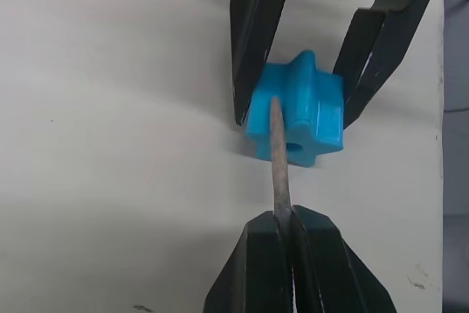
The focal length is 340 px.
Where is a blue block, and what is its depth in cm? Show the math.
Position in the image: (308, 92)
Edge pixels: (293, 162), (296, 56)
Span in the image = √((296 - 293)² + (162 - 56)²) = 106 px
True span ≈ 3.7 cm
Distance from the camera = focal length × true span / span in the image = 340 × 3.7 / 106 = 11.9 cm
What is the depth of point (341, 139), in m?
0.115
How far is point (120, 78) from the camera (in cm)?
13.3
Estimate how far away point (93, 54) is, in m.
0.135
